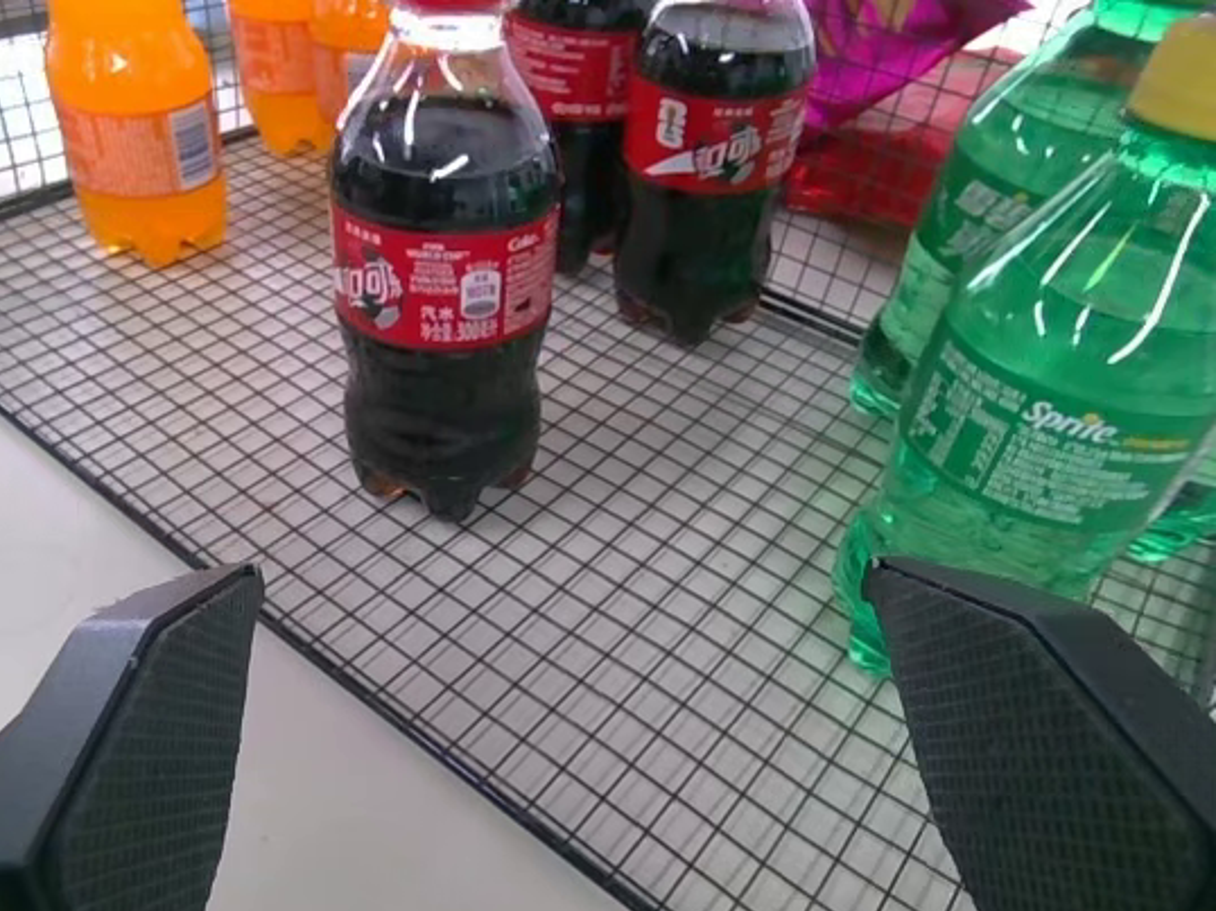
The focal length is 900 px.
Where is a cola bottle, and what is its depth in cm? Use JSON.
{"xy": [726, 66], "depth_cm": 28.8}
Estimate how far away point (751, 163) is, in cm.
31.1
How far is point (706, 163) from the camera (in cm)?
30.9
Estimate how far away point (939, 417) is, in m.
0.20
